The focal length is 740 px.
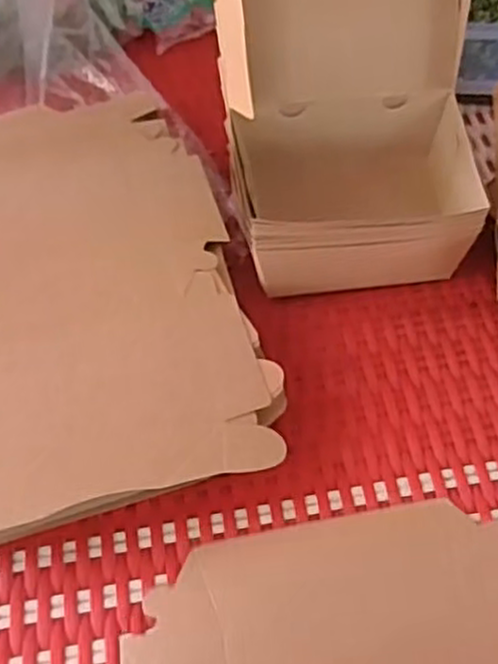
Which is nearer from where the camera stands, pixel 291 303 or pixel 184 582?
pixel 184 582

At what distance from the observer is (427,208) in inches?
19.90

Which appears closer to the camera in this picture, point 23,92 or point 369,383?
point 369,383

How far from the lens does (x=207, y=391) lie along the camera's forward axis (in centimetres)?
41.4

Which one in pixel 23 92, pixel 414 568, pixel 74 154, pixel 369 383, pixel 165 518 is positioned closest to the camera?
pixel 414 568

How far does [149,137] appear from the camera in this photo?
552 mm

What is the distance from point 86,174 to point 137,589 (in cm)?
28.8

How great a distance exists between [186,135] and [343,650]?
421 mm

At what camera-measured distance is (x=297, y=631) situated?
34.2cm

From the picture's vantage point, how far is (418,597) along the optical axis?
352mm

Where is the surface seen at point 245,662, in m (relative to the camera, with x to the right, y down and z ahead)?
(-0.002, 0.156, 0.334)

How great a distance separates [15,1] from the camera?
646mm

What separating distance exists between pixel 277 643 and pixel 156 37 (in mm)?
534

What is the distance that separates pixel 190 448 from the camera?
392 millimetres

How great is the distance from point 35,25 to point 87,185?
199mm

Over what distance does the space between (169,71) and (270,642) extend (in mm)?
496

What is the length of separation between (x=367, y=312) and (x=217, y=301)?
0.098 metres

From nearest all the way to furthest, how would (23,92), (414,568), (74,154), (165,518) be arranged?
(414,568), (165,518), (74,154), (23,92)

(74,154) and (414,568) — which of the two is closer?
(414,568)

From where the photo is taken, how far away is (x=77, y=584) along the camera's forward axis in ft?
1.236

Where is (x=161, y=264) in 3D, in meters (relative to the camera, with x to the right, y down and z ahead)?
(-0.053, -0.040, 0.475)

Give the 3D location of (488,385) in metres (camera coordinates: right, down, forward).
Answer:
(0.145, 0.032, 0.435)

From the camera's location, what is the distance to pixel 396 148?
49.3cm
